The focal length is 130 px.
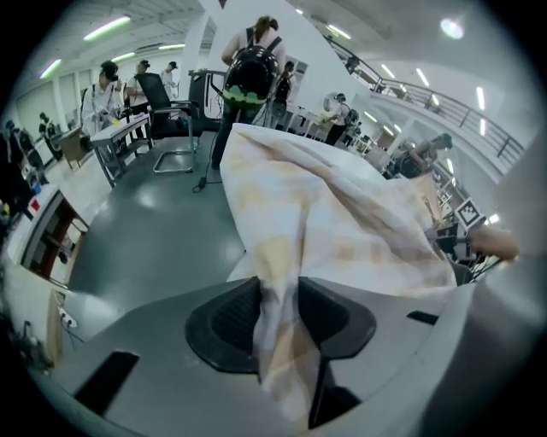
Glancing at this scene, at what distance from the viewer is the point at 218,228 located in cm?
94.5

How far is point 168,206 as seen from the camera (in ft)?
2.948

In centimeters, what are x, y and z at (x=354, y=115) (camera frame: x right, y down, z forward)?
(181.5, -238.8, 228.8)

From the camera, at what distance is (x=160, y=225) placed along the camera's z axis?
2.580 ft

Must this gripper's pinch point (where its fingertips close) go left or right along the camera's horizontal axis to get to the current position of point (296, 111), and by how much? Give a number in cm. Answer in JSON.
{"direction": "right", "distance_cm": 50.9}

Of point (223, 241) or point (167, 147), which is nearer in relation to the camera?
point (223, 241)

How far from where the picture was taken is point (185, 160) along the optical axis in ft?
4.137

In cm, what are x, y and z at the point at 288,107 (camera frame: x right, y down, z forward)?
(27.6, -260.6, 249.8)

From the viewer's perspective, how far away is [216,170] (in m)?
1.315

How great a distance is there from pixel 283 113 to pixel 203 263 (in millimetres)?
2940

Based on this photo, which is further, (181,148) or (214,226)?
(181,148)

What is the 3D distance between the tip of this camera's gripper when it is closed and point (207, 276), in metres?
0.833

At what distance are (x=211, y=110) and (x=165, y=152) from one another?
117.4 centimetres

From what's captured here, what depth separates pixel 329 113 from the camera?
9.511ft

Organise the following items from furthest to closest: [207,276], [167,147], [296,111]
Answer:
[296,111]
[167,147]
[207,276]

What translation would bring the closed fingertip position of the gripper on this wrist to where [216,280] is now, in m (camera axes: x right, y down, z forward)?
(-0.392, 0.353, 0.626)

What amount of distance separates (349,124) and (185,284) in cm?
402.7

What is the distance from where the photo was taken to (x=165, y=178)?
3.393ft

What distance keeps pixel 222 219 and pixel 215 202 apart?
191 mm

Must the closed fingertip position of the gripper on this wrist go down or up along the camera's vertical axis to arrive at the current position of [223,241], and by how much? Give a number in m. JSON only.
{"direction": "down", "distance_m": 0.129}

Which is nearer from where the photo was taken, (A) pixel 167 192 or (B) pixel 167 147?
(A) pixel 167 192

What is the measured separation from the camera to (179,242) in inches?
30.66

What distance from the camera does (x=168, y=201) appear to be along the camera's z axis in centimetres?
92.2

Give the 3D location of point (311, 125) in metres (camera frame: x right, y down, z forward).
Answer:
(0.944, -2.511, 3.011)

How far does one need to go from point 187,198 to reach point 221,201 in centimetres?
30.9

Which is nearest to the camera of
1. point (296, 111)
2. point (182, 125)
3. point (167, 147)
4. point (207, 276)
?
point (207, 276)

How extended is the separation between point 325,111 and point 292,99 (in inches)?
40.25
